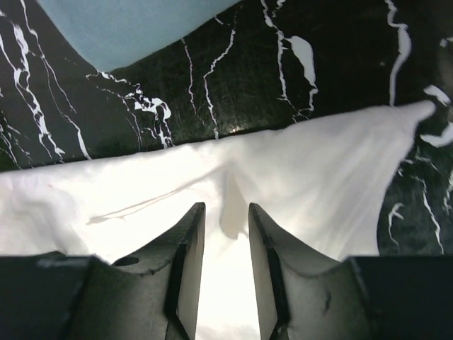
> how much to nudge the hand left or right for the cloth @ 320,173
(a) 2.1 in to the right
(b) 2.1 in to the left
(a) 2.1 in to the right
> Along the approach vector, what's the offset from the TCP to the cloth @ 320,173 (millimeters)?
18 mm.
